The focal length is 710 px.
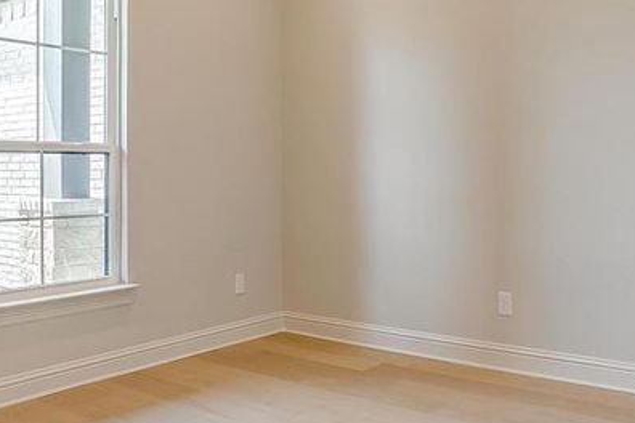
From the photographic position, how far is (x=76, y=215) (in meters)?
3.47

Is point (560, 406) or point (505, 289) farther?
point (505, 289)

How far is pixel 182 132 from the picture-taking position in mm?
3843

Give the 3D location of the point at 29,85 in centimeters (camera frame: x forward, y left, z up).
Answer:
(325, 128, 57)

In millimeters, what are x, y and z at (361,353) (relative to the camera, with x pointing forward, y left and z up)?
(3953, -250, -770)

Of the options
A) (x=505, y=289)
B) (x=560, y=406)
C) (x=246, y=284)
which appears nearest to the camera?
(x=560, y=406)

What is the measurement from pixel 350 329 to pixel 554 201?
4.71ft

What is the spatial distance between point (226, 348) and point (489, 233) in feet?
5.25

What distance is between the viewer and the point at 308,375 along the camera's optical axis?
11.6ft

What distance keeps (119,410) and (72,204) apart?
1007mm

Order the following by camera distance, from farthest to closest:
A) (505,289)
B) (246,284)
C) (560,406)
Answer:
(246,284) → (505,289) → (560,406)

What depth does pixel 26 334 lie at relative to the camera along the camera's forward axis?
3.24 meters

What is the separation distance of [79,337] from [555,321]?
2246 millimetres

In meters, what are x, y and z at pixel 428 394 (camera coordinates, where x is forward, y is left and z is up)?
(3.21, -0.50, -0.81)

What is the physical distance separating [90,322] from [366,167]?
1665 millimetres

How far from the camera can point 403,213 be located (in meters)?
3.92

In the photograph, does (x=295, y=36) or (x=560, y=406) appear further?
(x=295, y=36)

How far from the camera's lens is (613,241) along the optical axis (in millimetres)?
3198

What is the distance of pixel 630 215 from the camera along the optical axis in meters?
3.14

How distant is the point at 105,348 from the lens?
11.6 ft

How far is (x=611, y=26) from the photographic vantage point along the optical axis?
3142 millimetres

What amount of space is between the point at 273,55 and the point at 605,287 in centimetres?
236
